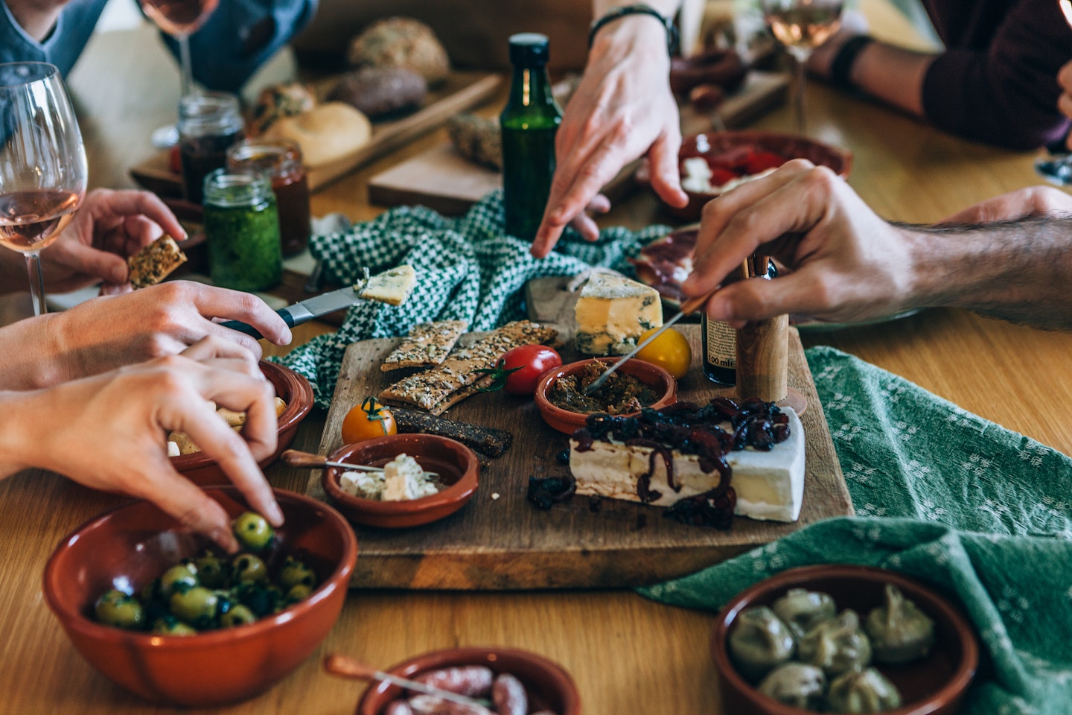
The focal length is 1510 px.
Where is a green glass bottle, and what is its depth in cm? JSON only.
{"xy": [528, 135], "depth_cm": 129.2}
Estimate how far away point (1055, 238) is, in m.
0.995
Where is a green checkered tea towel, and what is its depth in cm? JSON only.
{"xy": [445, 275], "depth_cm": 119.1}
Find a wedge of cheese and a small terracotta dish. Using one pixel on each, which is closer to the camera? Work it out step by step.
Wedge of cheese: pixel (750, 474), depth ≈ 89.2 cm
Small terracotta dish: pixel (208, 652), depth ≈ 78.4 cm
Compare the depths: 78.4 < 89.2
Closer to the camera: small terracotta dish
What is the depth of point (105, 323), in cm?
99.5
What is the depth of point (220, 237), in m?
1.228
